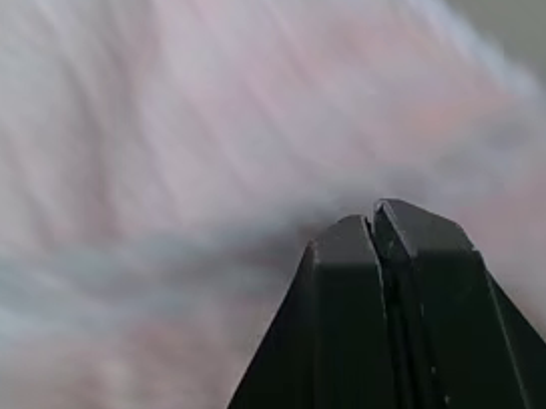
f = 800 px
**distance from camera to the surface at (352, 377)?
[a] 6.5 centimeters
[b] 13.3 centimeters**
[a] 6.5 centimeters

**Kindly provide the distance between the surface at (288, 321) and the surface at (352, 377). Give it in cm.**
1.3 centimeters

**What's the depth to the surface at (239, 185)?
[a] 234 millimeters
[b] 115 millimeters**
[b] 115 millimeters

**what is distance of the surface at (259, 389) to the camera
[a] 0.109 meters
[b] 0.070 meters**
[b] 0.070 meters

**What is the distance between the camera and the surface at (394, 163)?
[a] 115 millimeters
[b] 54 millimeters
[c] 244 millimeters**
[a] 115 millimeters

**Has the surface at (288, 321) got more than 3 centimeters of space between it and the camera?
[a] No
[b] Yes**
[b] Yes

